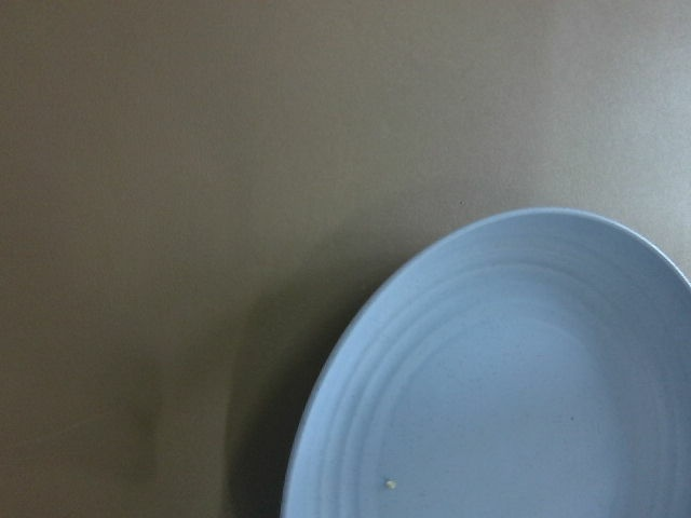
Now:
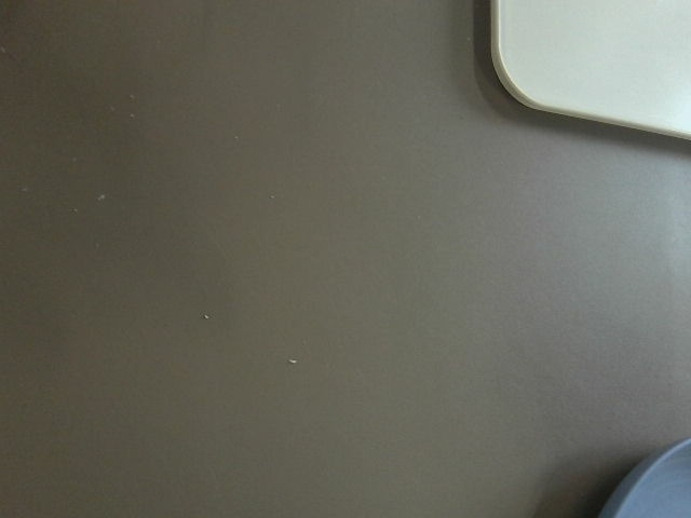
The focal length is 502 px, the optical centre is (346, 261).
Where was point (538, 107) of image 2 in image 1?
out of view
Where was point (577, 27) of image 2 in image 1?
out of view
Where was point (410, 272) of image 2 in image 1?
out of view
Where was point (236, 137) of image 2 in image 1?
out of view
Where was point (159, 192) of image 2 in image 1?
out of view
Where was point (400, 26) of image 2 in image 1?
out of view
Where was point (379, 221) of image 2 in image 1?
out of view
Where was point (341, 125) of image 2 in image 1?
out of view
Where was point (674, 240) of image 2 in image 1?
out of view
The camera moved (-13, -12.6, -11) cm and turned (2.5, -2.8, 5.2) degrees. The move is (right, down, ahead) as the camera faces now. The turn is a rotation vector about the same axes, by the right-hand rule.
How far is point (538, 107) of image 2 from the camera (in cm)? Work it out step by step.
Same point in image 1: out of view, so can't triangulate
Estimated depth: about 32.3 cm
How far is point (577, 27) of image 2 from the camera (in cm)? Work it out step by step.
Same point in image 1: out of view, so can't triangulate
Estimated depth: about 33.9 cm
